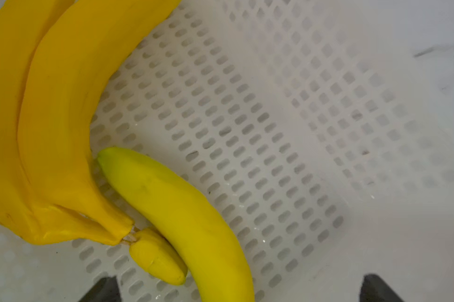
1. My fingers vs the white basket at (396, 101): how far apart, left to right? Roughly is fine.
93 millimeters to the right
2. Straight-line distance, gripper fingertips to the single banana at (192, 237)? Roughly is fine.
101 millimeters
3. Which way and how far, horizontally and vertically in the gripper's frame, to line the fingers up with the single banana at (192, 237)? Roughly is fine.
21 millimeters to the left; 64 millimeters down
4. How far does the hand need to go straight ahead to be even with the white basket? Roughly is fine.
95 millimeters
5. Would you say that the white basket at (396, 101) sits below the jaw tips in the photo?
no
